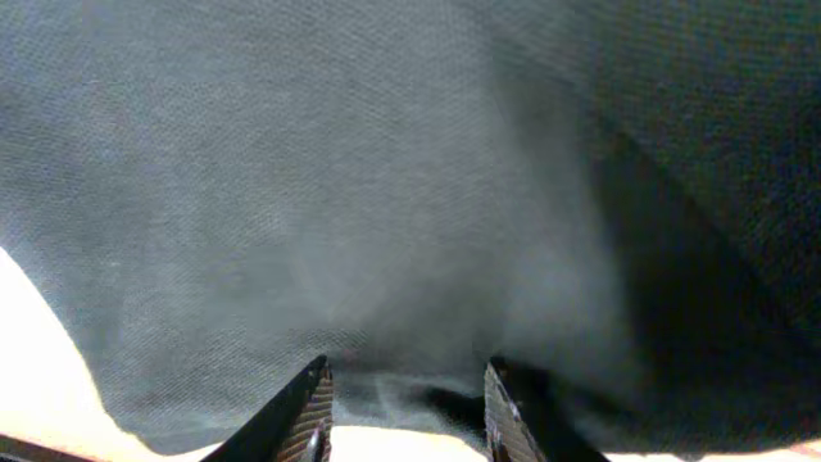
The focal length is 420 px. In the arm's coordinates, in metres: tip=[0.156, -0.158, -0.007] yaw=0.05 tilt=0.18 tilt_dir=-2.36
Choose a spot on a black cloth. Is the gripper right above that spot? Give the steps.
Black cloth: pixel (406, 186)
Where the gripper would land: (410, 361)
Offset right in the image ~ -0.001 m
Offset up in the image ~ 0.047 m
Image right, in the arm's axes = (cos(yaw), sin(yaw)) = (cos(0.05), sin(0.05)) = (0.999, 0.050)
Image up, in the arm's axes = (-sin(yaw), cos(yaw)) = (-0.050, 0.999)
Move = offset right * image right + offset up * image up = -0.001 * (0.999, 0.050) + 0.047 * (-0.050, 0.999) = (-0.003, 0.047) m
New position = tip + move = (0.156, -0.158) + (-0.003, 0.047) = (0.153, -0.111) m
Length of the move = sqrt((-0.003)**2 + 0.047**2) = 0.047 m
Lined up (within 0.02 m)? 0.047 >= 0.02, so no
